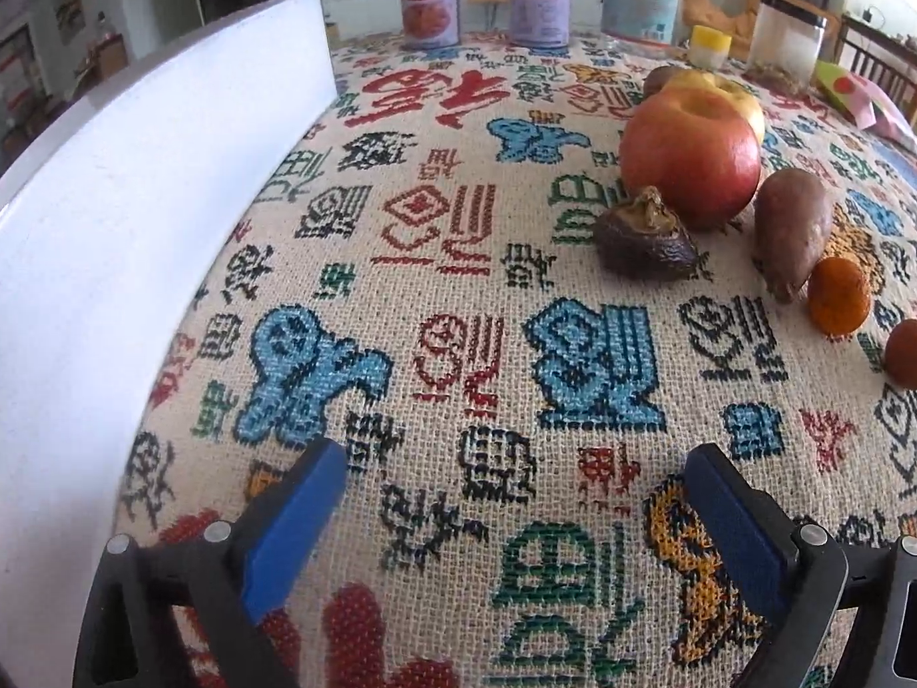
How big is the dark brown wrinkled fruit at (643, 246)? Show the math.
True size ≈ 3.2 cm
Edge pixels: (619, 204), (662, 279)
Apparent size = sqrt((662 - 619)^2 + (279 - 204)^2) = 86 px
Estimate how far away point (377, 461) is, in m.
0.11
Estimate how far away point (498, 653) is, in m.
0.08
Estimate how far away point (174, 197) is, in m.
0.13
